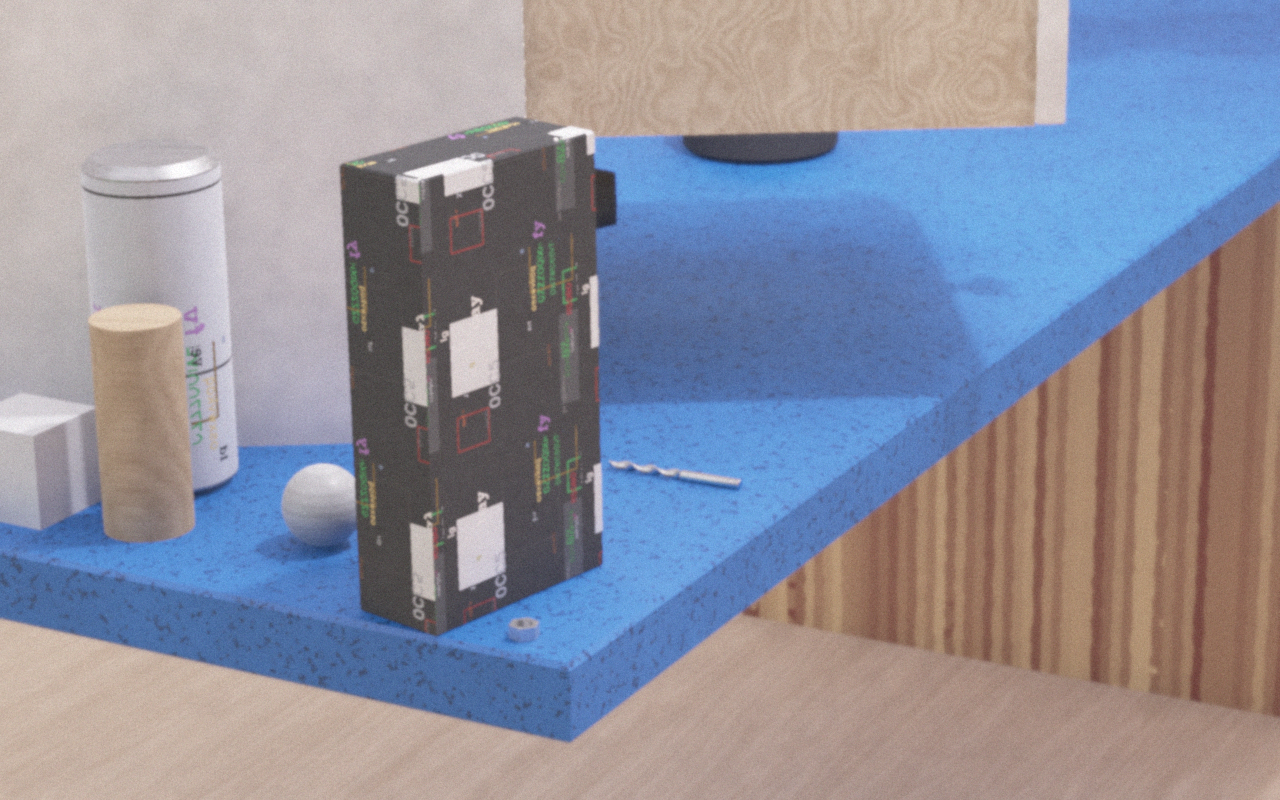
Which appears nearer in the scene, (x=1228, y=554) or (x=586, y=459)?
(x=586, y=459)

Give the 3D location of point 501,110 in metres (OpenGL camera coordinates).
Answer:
(-0.055, 0.115, -1.241)

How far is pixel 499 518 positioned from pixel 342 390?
0.639ft

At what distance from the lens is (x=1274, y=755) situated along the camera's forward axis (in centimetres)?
239.6

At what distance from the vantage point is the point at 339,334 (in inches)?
49.93

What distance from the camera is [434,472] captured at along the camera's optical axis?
1.07 metres

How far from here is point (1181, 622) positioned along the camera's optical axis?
2.48 m

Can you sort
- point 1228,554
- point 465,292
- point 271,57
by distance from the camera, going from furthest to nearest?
point 1228,554
point 271,57
point 465,292

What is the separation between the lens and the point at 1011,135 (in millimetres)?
1762

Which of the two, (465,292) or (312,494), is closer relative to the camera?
(465,292)

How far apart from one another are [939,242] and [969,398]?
0.702 ft

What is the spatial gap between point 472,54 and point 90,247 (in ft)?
0.55

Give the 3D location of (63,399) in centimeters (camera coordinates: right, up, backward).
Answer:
(-23.4, 0.0, -127.2)

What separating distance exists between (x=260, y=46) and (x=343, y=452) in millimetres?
168

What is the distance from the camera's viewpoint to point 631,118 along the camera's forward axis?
4.177ft

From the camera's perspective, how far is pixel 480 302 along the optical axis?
3.513 ft

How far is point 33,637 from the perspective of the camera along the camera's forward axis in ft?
8.71
